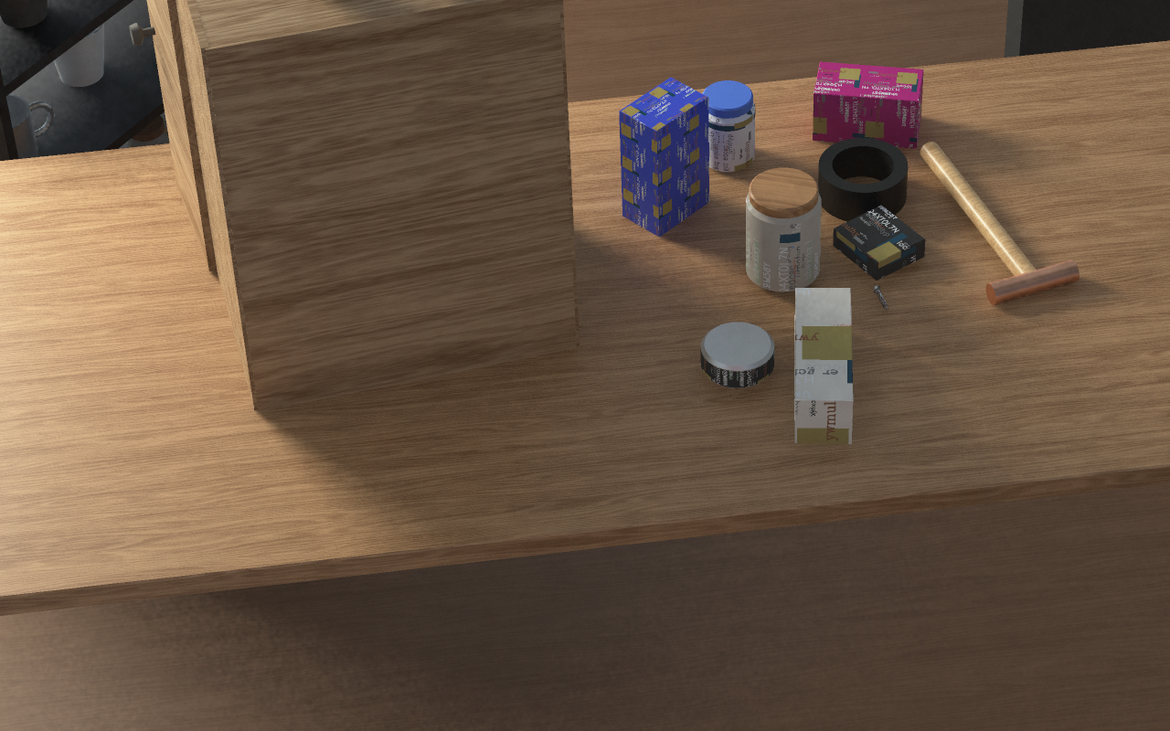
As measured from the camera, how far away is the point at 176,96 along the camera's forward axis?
3476mm

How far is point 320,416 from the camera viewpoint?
11.157 ft

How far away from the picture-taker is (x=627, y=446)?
3345 mm

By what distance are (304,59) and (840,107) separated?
33.83 inches

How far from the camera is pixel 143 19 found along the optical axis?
4361 millimetres

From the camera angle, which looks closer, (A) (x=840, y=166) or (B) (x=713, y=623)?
(A) (x=840, y=166)

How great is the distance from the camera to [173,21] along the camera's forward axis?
3353mm

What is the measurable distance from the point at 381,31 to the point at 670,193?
0.594m

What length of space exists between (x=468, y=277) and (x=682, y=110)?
0.370m

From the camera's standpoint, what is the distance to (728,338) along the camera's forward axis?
3424mm

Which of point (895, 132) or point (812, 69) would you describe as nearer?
point (895, 132)

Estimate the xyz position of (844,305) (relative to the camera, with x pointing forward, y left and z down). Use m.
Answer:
(3.411, -0.298, -0.069)

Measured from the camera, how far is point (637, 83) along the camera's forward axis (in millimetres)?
5267

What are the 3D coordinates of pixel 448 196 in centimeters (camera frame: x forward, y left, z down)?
(327.8, 15.1, -18.7)

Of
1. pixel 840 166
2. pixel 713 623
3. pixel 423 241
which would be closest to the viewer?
pixel 423 241

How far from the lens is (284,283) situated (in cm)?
329.8

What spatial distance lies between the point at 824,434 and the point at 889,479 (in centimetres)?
9.2
